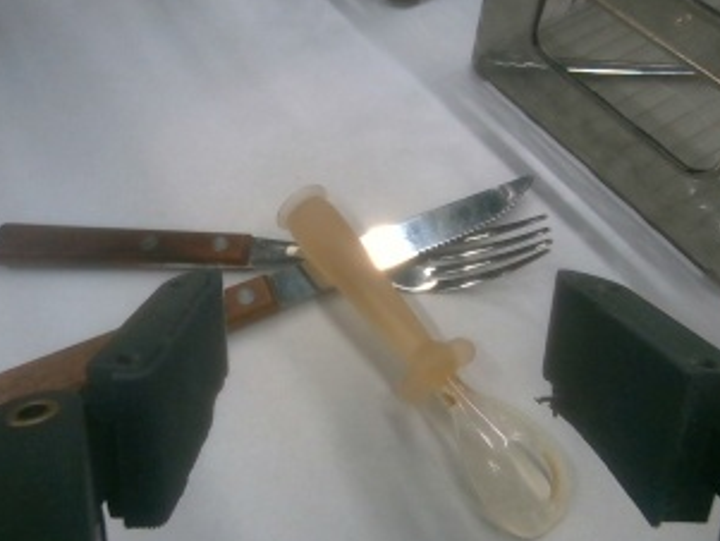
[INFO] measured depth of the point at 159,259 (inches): 7.3
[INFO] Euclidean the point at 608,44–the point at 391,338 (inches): 7.4
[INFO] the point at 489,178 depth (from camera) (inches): 8.4
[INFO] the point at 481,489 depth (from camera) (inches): 6.0
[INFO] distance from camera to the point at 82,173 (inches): 8.5
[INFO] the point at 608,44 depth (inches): 9.8
